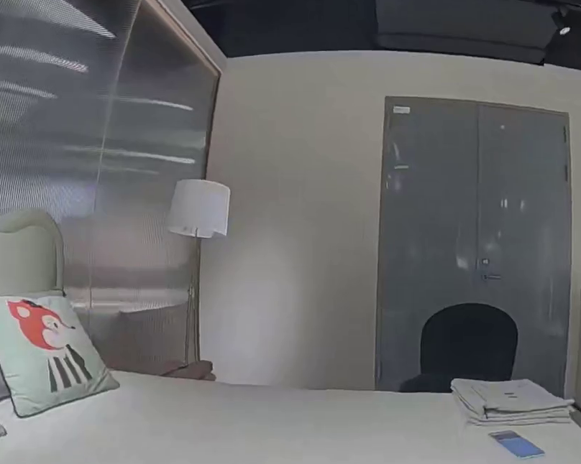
[request] What distance is the spot at <400, 68> from the camera at? Report lengths in m.
[reply] 3.03
[request] At what distance from the camera does the spot at <444, 148> appear? Report lengths in m.
[reply] 2.85
[request] Is the spot at <413, 26> further back in the scene than the spot at <195, 439>? Return a boolean.
[reply] true
[request] I need to know which of the spot at <170, 154> and the spot at <131, 215> is farther from the camera.
[reply] spot at <170, 154>
[request] What's the z-distance of the spot at <191, 91> from the camera? Report lengths in m.
[reply] 3.04
[request] Measure how far the spot at <400, 68> and the spot at <413, 26> are from each other. Report lengths in m.
[reply] 0.35
[request] How distant is the spot at <444, 148> from the spot at <195, 439>? Report lengths in m.
[reply] 2.65
